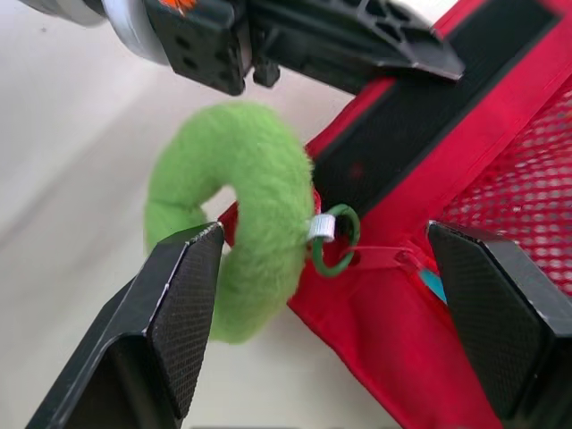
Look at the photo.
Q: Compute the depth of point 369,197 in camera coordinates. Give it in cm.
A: 11.8
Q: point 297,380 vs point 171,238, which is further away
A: point 297,380
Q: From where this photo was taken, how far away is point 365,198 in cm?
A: 11.8
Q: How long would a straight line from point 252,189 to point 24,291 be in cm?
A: 15.4
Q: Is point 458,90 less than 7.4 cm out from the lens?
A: no
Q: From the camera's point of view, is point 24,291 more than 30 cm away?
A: no
